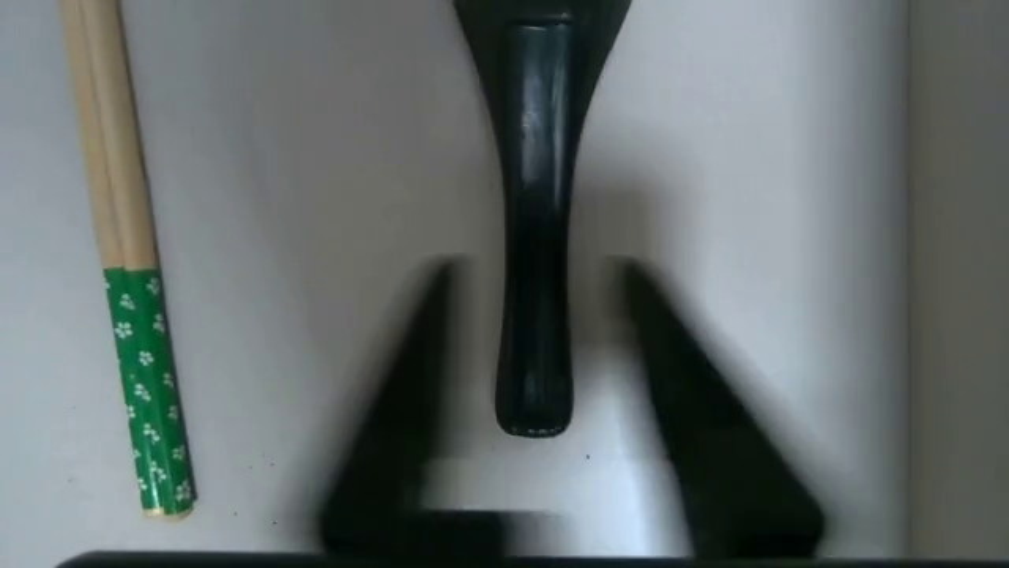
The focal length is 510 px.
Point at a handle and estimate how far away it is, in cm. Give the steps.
Pixel: (533, 363)
Endpoints: (506, 229), (566, 229)
Size in pixels = 566 - 506 = 60 px
Physical size: about 1.6 cm
Depth = focal length * physical size / size in pixels = 510 * 1.6 / 60 = 13.6 cm
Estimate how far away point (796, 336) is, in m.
0.150
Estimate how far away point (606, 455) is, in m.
0.156
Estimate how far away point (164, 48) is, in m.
0.144
